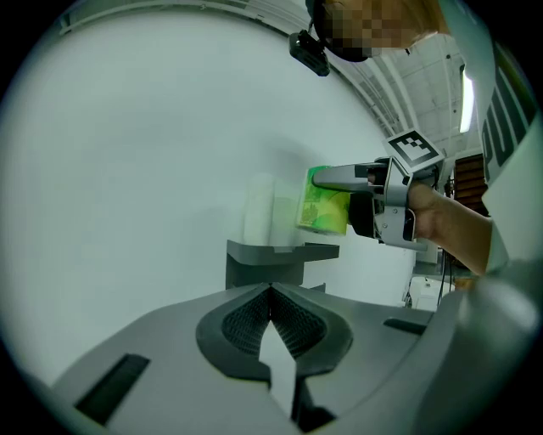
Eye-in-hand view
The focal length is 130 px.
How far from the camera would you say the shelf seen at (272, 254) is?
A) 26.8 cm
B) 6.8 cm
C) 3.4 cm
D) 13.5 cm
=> D
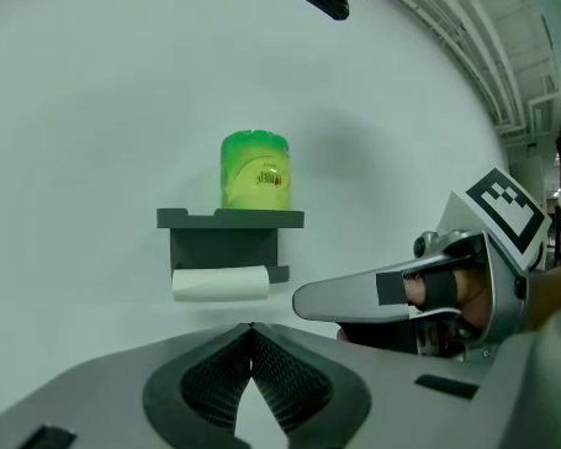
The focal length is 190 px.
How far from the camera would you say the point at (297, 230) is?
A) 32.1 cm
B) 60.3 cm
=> A
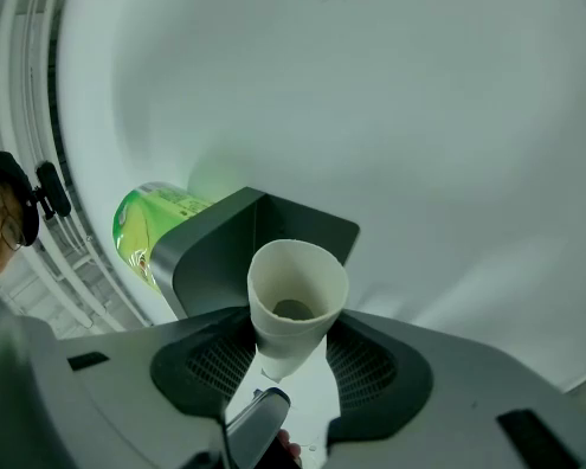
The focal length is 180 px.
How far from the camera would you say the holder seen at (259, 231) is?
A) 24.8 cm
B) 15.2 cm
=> B
